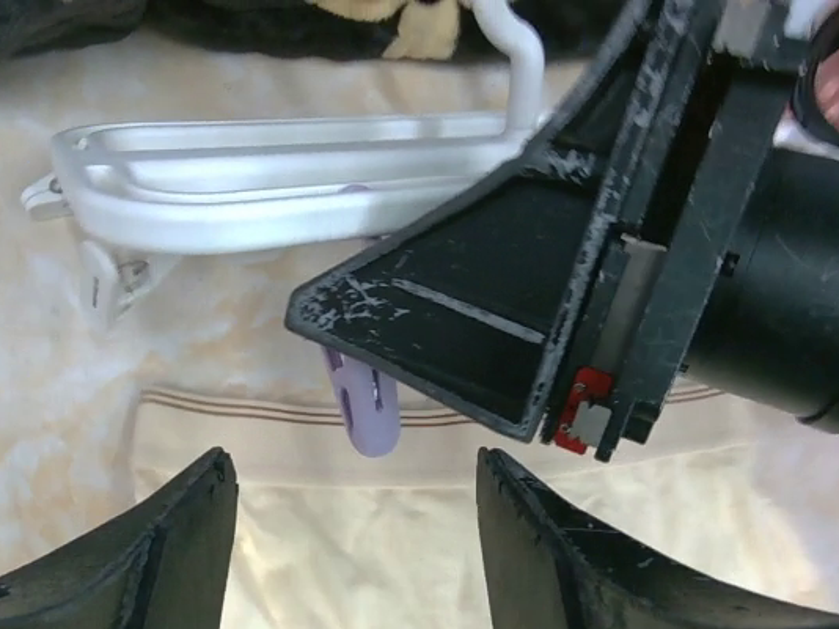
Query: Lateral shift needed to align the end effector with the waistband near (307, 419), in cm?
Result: left by 2.0 cm
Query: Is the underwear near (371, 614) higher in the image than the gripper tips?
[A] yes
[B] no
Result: B
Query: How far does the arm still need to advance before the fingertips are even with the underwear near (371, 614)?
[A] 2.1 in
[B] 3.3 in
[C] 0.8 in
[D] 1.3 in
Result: C
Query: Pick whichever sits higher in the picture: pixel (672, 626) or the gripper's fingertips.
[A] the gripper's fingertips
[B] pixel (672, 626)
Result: A
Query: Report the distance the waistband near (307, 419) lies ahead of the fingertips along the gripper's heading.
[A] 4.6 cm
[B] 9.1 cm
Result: B
